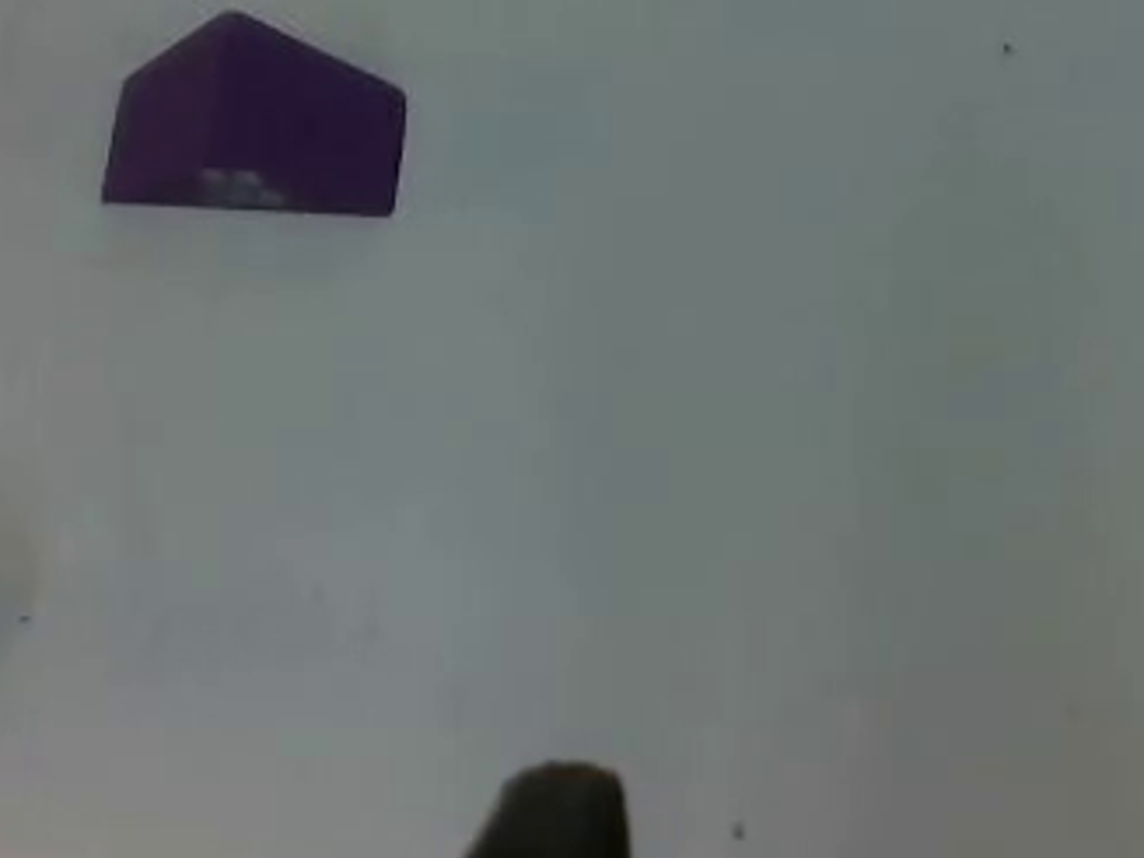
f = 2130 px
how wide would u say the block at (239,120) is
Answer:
About 36 millimeters.
